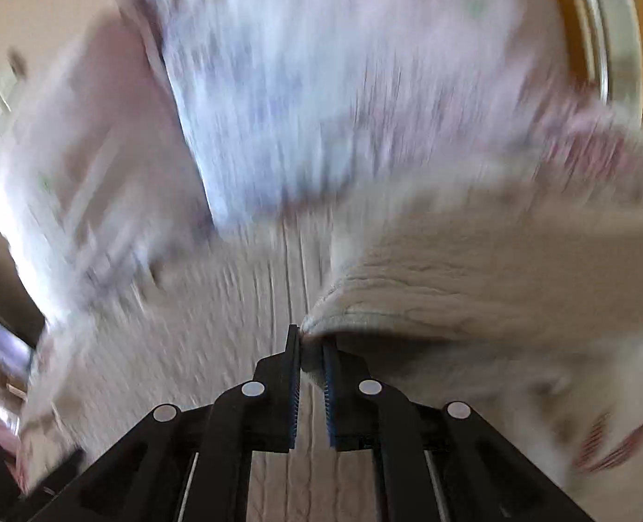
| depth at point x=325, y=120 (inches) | 8.0 |
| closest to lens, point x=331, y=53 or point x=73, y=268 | point x=331, y=53 |
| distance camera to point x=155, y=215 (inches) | 11.4 |
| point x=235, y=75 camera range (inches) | 7.8 |
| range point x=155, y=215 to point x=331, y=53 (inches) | 10.0 |
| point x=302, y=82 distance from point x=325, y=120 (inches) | 1.4 |
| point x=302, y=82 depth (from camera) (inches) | 7.5 |
